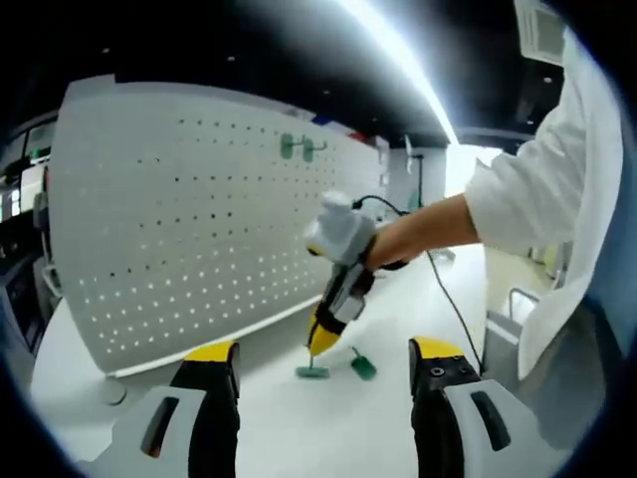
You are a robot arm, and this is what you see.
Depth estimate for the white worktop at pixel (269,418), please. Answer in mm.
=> Roughly 172mm from the viewpoint.
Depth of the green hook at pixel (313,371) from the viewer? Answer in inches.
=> 9.8in, roughly.
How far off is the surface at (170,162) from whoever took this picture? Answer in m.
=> Estimated at 0.196m.
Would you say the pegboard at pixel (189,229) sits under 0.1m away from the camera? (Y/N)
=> N.
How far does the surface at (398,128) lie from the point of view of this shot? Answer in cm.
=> Estimated at 402.2cm.
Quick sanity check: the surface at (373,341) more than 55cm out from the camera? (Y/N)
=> N.
